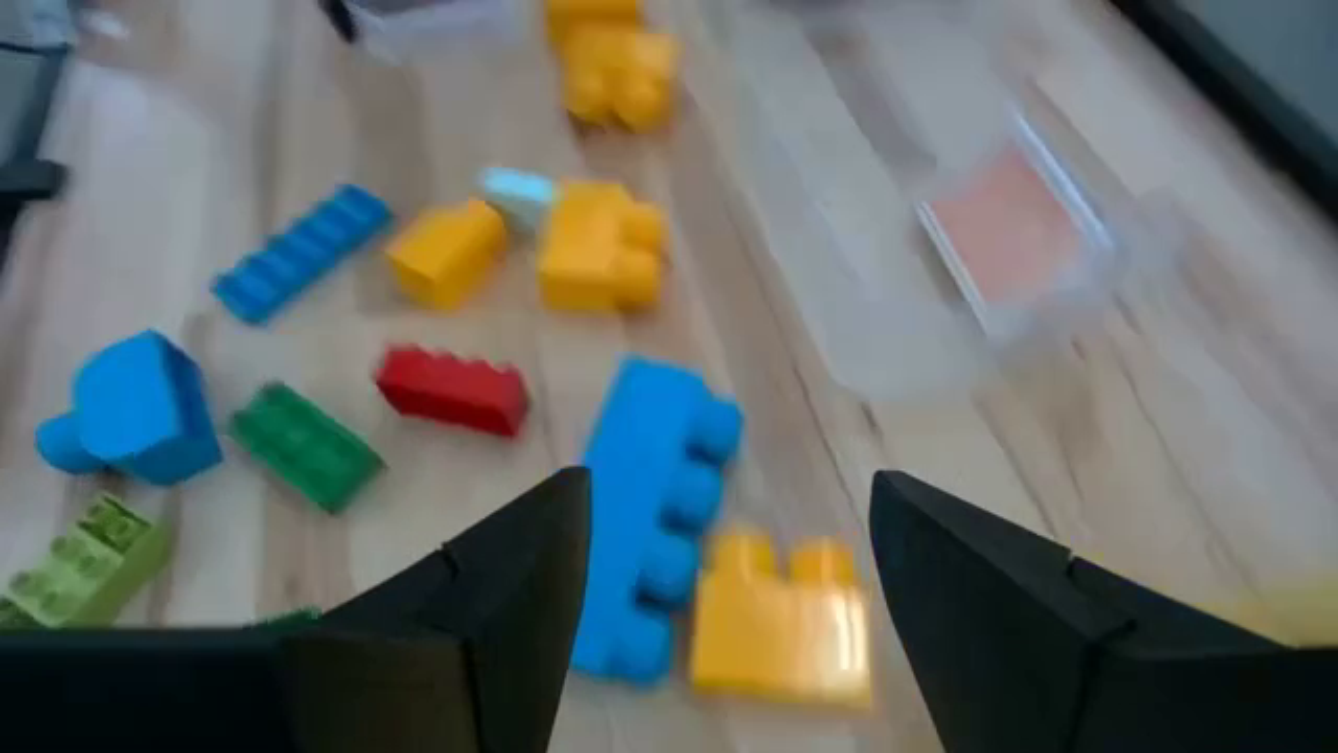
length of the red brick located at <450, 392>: 6.9 cm
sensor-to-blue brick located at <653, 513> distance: 27.0 cm
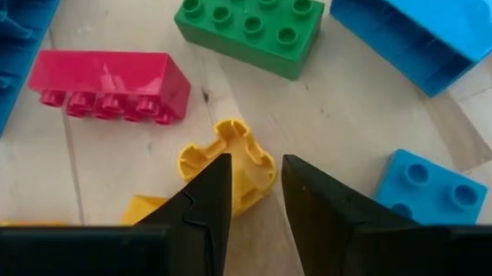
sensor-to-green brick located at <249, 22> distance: 13.1 cm
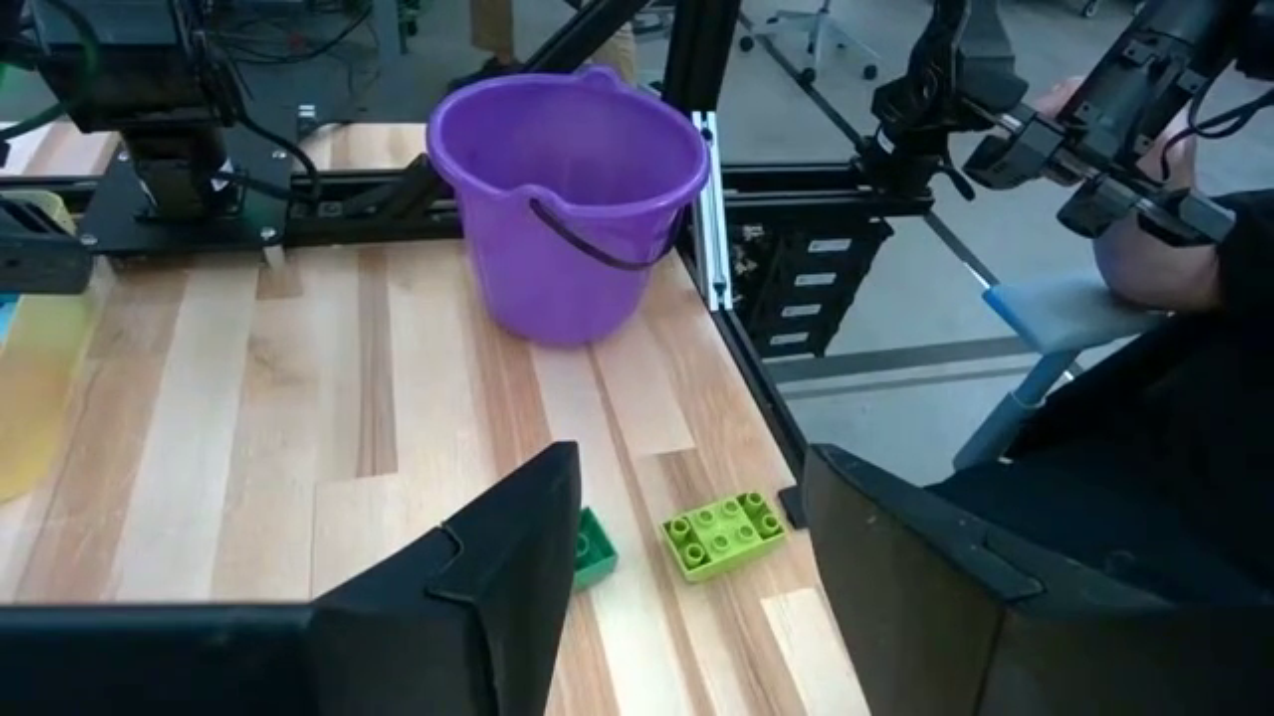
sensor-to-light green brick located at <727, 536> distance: 34.6 cm
